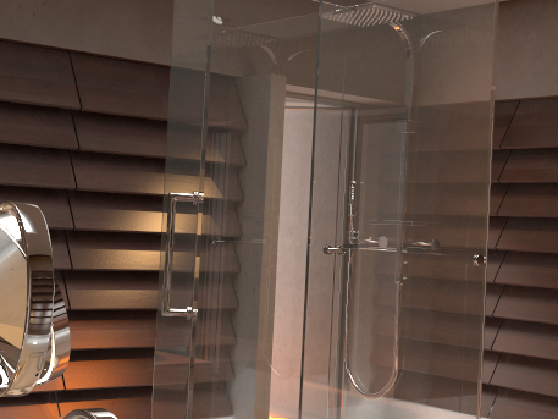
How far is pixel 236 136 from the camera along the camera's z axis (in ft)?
14.7

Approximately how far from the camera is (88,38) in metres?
5.27

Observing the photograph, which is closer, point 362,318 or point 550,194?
point 362,318

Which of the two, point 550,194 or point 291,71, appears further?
point 550,194

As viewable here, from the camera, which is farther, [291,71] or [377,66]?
[291,71]

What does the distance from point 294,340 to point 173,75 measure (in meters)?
1.29

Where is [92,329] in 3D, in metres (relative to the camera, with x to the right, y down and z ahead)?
(-0.90, 0.58, 5.28)

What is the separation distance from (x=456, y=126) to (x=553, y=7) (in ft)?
7.29

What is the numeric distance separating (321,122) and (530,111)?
2.77m

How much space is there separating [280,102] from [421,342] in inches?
50.6

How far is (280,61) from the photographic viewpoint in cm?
463

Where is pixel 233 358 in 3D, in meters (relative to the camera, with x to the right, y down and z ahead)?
(-0.19, 0.62, 4.50)

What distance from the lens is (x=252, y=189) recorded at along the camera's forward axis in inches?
179

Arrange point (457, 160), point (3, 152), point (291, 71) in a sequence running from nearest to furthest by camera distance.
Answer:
point (457, 160)
point (291, 71)
point (3, 152)

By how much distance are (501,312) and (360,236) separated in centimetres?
252

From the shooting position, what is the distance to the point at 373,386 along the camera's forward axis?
3.78 m

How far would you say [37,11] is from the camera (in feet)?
16.8

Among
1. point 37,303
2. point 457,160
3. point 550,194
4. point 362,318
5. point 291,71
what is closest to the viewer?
point 37,303

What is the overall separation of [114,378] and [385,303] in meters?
1.98

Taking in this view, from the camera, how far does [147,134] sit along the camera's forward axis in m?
5.46

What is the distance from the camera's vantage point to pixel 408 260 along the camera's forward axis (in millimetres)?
3876

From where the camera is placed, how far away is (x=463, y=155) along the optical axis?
159 inches

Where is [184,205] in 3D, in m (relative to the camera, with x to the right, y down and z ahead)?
(-0.32, -0.01, 3.71)
